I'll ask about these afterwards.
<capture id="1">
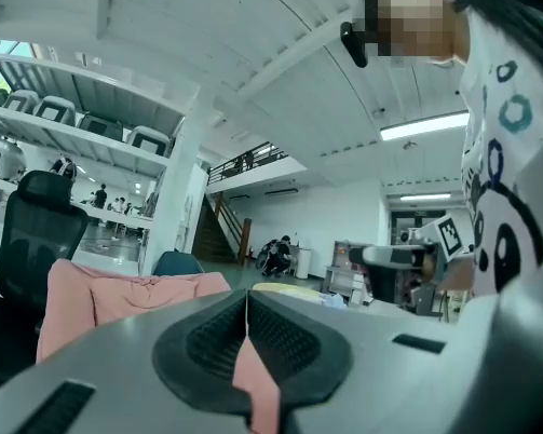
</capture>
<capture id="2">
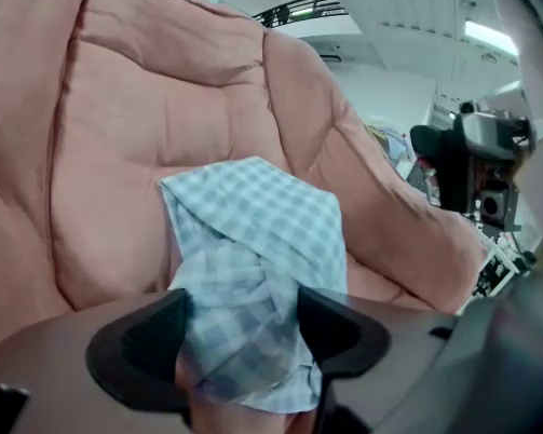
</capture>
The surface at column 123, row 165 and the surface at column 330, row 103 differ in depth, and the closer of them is the surface at column 123, row 165.
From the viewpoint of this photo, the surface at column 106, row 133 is 0.1 m away.
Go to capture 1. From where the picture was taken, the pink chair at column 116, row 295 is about 0.3 m away.
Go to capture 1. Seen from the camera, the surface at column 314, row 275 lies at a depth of 4.2 m.
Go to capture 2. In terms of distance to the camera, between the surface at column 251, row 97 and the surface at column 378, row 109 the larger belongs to the surface at column 378, row 109.
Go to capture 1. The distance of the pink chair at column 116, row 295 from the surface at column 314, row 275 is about 4.4 m.
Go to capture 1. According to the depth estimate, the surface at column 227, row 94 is 1.7 m from the camera.
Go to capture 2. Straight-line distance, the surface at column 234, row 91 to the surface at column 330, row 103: 0.2 m.
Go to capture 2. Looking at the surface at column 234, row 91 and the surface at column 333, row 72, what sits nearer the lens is the surface at column 234, row 91.
